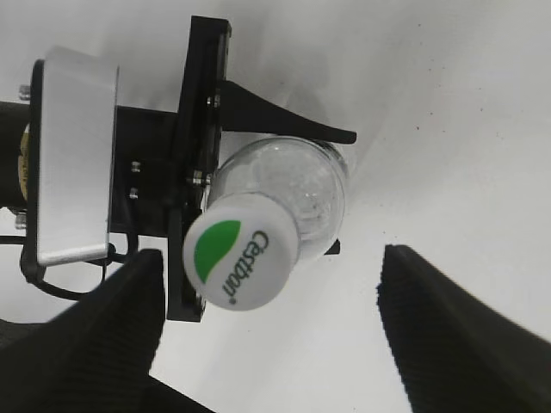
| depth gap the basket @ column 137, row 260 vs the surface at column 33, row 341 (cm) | Basket not found. |
| the surface at column 170, row 27 / the surface at column 198, row 261 distance (cm) | 22 |
| farther target (the surface at column 21, row 181, the surface at column 350, row 278) | surface at column 350, row 278 |
